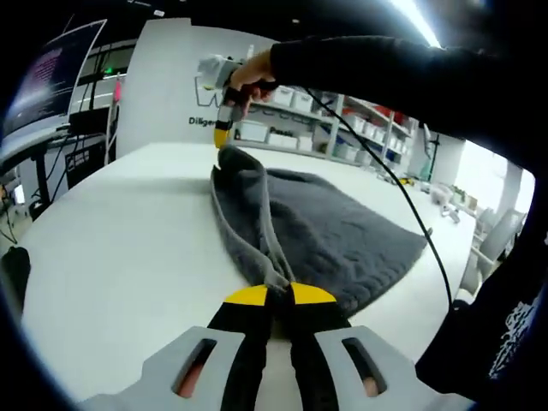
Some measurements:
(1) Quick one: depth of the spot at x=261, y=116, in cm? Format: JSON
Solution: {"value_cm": 265.3}
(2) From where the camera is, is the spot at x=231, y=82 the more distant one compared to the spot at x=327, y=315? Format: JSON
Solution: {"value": true}
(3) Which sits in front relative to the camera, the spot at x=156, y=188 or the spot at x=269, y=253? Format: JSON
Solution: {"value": "spot at x=269, y=253"}
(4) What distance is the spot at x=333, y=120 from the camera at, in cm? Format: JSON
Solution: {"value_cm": 248.5}
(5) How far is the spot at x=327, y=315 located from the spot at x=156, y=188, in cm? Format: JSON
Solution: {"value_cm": 32.8}
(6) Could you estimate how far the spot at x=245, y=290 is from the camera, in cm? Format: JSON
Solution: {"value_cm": 9.6}
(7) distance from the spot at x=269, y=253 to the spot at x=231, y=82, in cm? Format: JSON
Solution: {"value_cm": 27.3}
